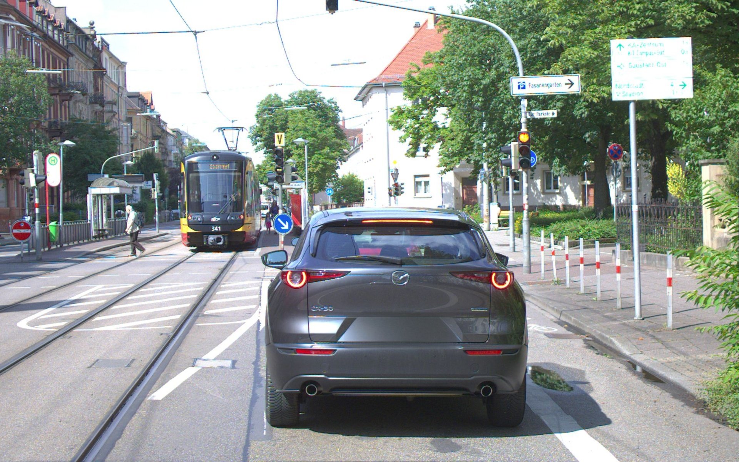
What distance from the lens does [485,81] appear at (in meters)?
48.5

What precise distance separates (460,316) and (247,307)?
38.0 feet

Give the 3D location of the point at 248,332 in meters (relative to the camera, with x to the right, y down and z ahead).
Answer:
(-1.45, 1.29, 16.10)

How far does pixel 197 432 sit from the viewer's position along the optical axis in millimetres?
8842

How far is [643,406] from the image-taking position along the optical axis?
1054 centimetres

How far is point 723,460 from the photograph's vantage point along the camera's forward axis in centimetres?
834

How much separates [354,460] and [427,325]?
99cm

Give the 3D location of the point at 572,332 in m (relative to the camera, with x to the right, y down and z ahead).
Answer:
(2.60, 1.33, 16.70)

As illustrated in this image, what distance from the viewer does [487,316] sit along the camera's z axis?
27.9ft

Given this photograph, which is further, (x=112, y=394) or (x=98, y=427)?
(x=112, y=394)

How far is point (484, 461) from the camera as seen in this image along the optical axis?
807 cm

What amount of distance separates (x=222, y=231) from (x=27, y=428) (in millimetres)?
36628

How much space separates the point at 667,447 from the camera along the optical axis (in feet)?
28.7

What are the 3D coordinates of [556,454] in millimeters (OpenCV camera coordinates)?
(1200, 1433, 8362)

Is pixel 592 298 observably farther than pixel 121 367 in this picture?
Yes

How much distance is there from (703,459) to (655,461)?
12.2 inches

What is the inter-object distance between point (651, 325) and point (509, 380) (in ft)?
26.5

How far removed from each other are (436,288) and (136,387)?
3.73 meters

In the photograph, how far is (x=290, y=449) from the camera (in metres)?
8.43

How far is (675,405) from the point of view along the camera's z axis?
1076 centimetres

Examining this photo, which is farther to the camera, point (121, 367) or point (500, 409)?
point (121, 367)

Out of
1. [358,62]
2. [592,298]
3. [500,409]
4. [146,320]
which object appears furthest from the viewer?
[358,62]

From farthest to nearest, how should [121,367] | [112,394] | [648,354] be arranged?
[648,354] → [121,367] → [112,394]
